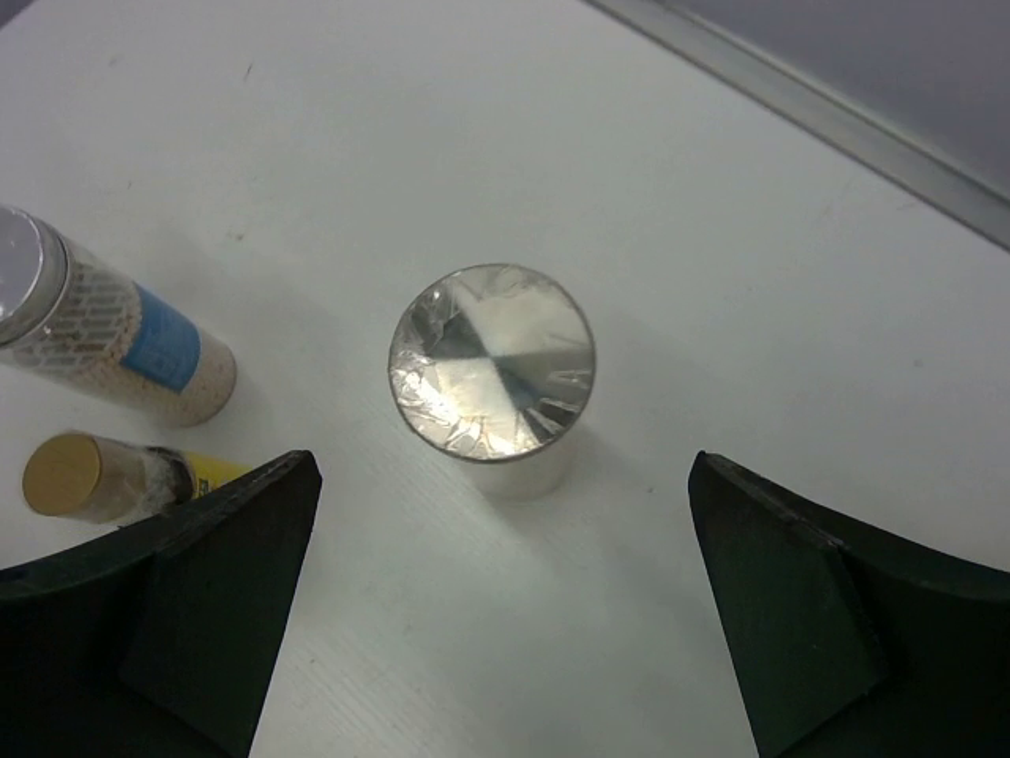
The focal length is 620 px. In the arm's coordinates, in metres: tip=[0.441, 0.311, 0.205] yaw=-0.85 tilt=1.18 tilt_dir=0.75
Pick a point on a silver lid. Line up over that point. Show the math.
Silver lid: pixel (493, 354)
Spot straight below the gripper: (526, 533)
Offset right in the picture ≈ -0.006 m
Offset up in the picture ≈ 0.044 m
Picture right, in the arm's axes = (cos(yaw), sin(yaw)) = (cos(-0.85), sin(-0.85)) = (0.660, -0.751)
Picture up, in the arm's axes = (-sin(yaw), cos(yaw)) = (0.751, 0.660)
Move = offset right × picture right + offset up × picture up = -0.006 × (0.660, -0.751) + 0.044 × (0.751, 0.660) = (0.029, 0.034) m
Goal = tip + move = (0.441, 0.311) + (0.029, 0.034) = (0.470, 0.345) m
Length of the move = √(0.029² + 0.034²) = 0.045 m
Lined up before the move (within 0.02 m)? 0.045 ≥ 0.02, so no
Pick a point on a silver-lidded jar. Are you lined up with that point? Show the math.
Silver-lidded jar: pixel (82, 327)
Spot straight below the gripper: (526, 533)
Offset right in the picture ≈ -0.180 m
Offset up in the picture ≈ 0.073 m
Picture right, in the arm's axes = (cos(yaw), sin(yaw)) = (cos(-0.85), sin(-0.85)) = (0.660, -0.751)
Picture up, in the arm's axes = (-sin(yaw), cos(yaw)) = (0.751, 0.660)
Move = offset right × picture right + offset up × picture up = -0.180 × (0.660, -0.751) + 0.073 × (0.751, 0.660) = (-0.064, 0.183) m
Goal = tip + move = (0.441, 0.311) + (-0.064, 0.183) = (0.377, 0.494) m
Length of the move = √((-0.064)² + 0.183²) = 0.194 m
Lined up (within 0.02 m)? 0.194 ≥ 0.02, so no
